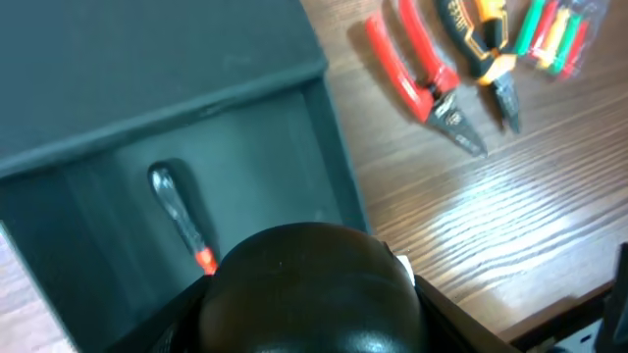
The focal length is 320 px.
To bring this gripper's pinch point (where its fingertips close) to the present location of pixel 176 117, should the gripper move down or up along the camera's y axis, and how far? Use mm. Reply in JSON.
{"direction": "up", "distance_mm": 67}

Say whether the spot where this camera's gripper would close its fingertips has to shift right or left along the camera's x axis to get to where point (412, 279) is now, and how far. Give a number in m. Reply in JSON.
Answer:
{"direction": "right", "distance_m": 0.028}

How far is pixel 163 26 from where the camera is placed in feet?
0.598

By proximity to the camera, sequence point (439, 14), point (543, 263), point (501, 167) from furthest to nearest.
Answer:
point (543, 263) > point (501, 167) > point (439, 14)

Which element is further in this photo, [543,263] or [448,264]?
[543,263]

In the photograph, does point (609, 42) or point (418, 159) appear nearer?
point (418, 159)

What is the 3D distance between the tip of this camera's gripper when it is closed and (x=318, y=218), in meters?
0.188

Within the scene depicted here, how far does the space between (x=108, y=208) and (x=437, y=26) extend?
311 millimetres

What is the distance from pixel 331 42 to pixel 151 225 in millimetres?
207

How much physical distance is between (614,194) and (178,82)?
0.460 m

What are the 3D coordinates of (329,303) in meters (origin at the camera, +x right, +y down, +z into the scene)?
(0.003, 0.025, 0.063)

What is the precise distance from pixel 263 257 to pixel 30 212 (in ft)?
0.652

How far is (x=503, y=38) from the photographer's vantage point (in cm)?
27.3

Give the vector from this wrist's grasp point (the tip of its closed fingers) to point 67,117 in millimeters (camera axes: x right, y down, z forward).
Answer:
(-129, -65, 70)

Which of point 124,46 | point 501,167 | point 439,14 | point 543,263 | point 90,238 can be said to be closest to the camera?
point 124,46

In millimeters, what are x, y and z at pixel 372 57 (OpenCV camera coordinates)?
(49, -102, 270)

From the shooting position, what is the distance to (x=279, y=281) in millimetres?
66

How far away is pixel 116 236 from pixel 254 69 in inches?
7.04

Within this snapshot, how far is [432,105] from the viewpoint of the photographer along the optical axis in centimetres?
27.5

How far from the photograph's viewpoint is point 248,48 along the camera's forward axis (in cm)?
18.2

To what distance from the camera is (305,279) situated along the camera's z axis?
66 millimetres

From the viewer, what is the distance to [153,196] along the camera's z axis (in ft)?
0.818

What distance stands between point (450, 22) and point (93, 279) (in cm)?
34.0

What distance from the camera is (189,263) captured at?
266 millimetres

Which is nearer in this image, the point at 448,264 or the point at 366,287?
the point at 366,287

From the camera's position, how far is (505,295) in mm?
350

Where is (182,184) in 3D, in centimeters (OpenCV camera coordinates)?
(-10.6, 0.6, 25.4)
